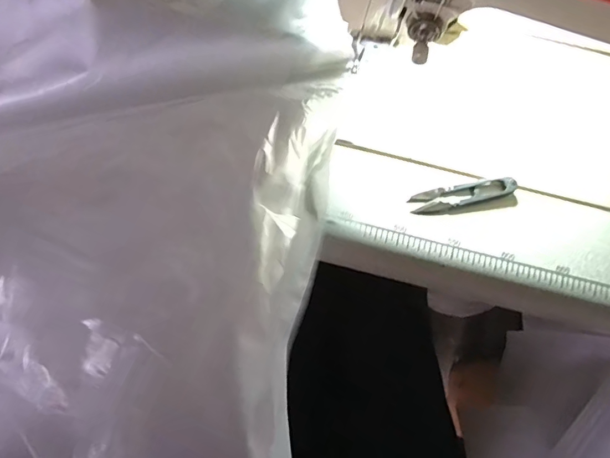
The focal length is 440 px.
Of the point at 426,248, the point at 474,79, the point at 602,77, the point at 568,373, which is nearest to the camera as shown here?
the point at 426,248

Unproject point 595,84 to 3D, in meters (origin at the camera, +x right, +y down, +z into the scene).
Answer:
(0.311, -0.155, 0.487)

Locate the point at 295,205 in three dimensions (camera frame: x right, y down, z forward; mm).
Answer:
(-9, -19, 358)

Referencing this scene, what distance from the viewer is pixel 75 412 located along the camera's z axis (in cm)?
23.9

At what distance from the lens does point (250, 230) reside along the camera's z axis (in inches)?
11.45

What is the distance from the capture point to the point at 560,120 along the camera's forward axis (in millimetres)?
501

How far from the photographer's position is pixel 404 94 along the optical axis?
55.9 cm

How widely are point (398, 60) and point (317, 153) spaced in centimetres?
23.6

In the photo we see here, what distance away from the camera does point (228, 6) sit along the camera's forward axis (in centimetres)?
42.4

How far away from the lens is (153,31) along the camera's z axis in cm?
37.6

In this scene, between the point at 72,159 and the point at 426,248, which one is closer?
the point at 72,159

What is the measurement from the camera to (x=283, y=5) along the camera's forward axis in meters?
0.452

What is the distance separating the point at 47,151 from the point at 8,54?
111 millimetres

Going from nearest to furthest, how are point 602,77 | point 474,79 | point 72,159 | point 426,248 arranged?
1. point 72,159
2. point 426,248
3. point 602,77
4. point 474,79

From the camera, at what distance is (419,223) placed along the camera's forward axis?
0.417 metres

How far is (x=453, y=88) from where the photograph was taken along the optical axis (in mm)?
548

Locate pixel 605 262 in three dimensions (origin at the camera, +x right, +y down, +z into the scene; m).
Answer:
(0.279, 0.031, 0.422)

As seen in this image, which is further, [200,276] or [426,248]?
[426,248]

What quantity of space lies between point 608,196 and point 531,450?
0.333 m

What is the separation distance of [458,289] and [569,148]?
224 millimetres

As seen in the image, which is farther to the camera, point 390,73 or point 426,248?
point 390,73

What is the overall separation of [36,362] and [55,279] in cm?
4.7

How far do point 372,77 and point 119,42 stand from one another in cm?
30.8
